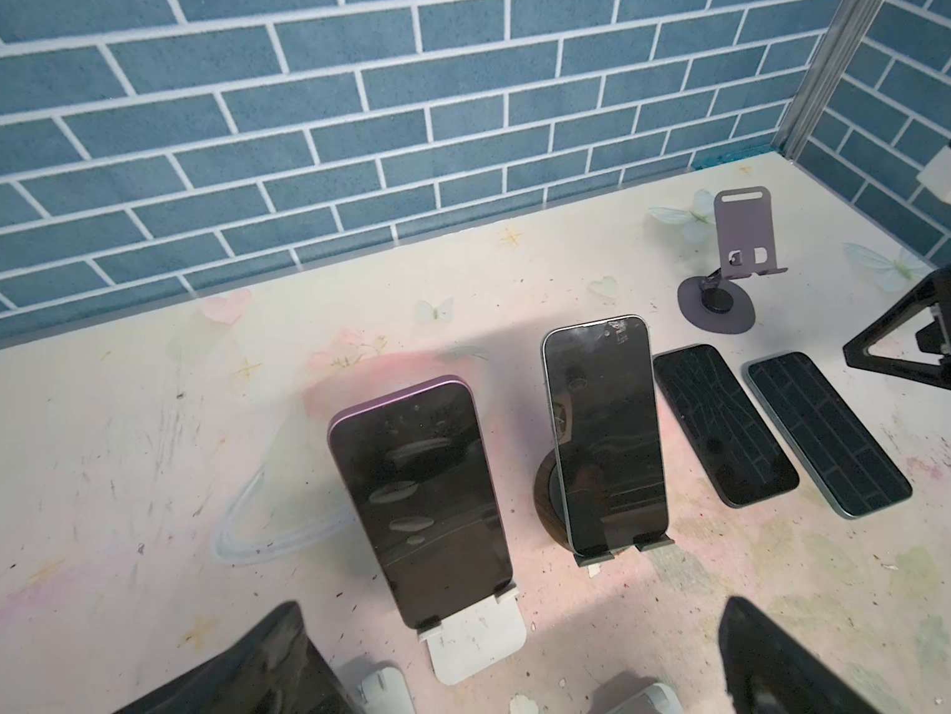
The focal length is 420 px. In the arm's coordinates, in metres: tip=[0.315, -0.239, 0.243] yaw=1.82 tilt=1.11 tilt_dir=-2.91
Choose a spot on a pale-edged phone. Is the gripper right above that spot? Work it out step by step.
Pale-edged phone: at (606, 438)
Spot straight below the gripper: (498, 667)
Error right in the picture ~ 0.068 m
Error up in the picture ~ 0.112 m
Picture right, in the arm's axes = (cos(yaw), sin(yaw)) = (cos(1.82), sin(1.82)) = (-0.247, 0.969)
Picture up, in the arm's axes = (-sin(yaw), cos(yaw)) = (-0.969, -0.247)
Move = error right * picture right + error up * picture up = 0.068 * (-0.247, 0.969) + 0.112 * (-0.969, -0.247) = (-0.125, 0.038) m
New position = tip + move = (0.315, -0.239) + (-0.125, 0.038) = (0.190, -0.201) m
Distance to move = sqrt((-0.125)**2 + 0.038**2) = 0.131 m
Lined up (within 0.02 m)? 0.131 >= 0.02, so no
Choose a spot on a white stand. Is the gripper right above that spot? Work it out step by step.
White stand: at (482, 640)
Spot straight below the gripper: (498, 667)
Error right in the picture ~ -0.011 m
Error up in the picture ~ 0.015 m
Picture right, in the arm's axes = (cos(yaw), sin(yaw)) = (cos(1.82), sin(1.82)) = (-0.247, 0.969)
Picture up, in the arm's axes = (-sin(yaw), cos(yaw)) = (-0.969, -0.247)
Move = error right * picture right + error up * picture up = -0.011 * (-0.247, 0.969) + 0.015 * (-0.969, -0.247) = (-0.012, -0.014) m
New position = tip + move = (0.315, -0.239) + (-0.012, -0.014) = (0.303, -0.253) m
Distance to move = sqrt((-0.012)**2 + (-0.014)**2) = 0.018 m
Lined up (within 0.02 m)? 0.018 < 0.02, so yes
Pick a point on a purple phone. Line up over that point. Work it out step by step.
Purple phone: at (422, 503)
Spot straight below the gripper: (498, 667)
Error right in the picture ~ -0.043 m
Error up in the picture ~ 0.062 m
Picture right, in the arm's axes = (cos(yaw), sin(yaw)) = (cos(1.82), sin(1.82)) = (-0.247, 0.969)
Picture up, in the arm's axes = (-sin(yaw), cos(yaw)) = (-0.969, -0.247)
Move = error right * picture right + error up * picture up = -0.043 * (-0.247, 0.969) + 0.062 * (-0.969, -0.247) = (-0.049, -0.057) m
New position = tip + move = (0.315, -0.239) + (-0.049, -0.057) = (0.266, -0.296) m
Distance to move = sqrt((-0.049)**2 + (-0.057)**2) = 0.075 m
Lined up before moving (within 0.02 m)? 0.075 >= 0.02, so no
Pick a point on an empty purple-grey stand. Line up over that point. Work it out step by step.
Empty purple-grey stand: at (738, 237)
Spot straight below the gripper: (498, 667)
Error right in the picture ~ 0.227 m
Error up in the picture ~ 0.319 m
Picture right, in the arm's axes = (cos(yaw), sin(yaw)) = (cos(1.82), sin(1.82)) = (-0.247, 0.969)
Picture up, in the arm's axes = (-sin(yaw), cos(yaw)) = (-0.969, -0.247)
Move = error right * picture right + error up * picture up = 0.227 * (-0.247, 0.969) + 0.319 * (-0.969, -0.247) = (-0.365, 0.141) m
New position = tip + move = (0.315, -0.239) + (-0.365, 0.141) = (-0.050, -0.098) m
Distance to move = sqrt((-0.365)**2 + 0.141**2) = 0.391 m
Lined up before moving (within 0.02 m)? 0.391 >= 0.02, so no
